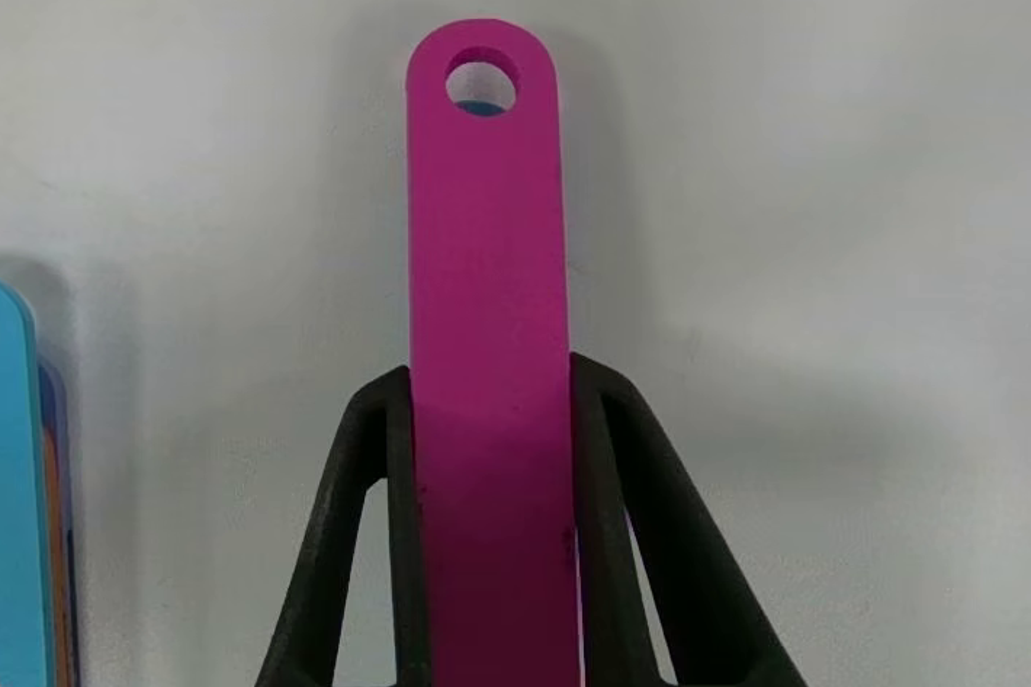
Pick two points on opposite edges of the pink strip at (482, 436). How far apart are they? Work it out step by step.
Physical span ~ 2.0 cm
Endpoints: (416, 439), (571, 433)
Span in the image = sqrt((571 - 416)**2 + (439 - 433)**2) = 155 px
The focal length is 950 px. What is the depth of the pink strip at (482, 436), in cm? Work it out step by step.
Distance = focal length * physical span / span in the image = 950 * 2.0 / 155 = 12.3 cm
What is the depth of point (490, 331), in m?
0.120
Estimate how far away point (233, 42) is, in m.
0.135
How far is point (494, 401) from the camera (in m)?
0.120
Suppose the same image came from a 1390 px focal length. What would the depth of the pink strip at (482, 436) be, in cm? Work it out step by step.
Distance = focal length * physical span / span in the image = 1390 * 2.0 / 155 = 17.9 cm
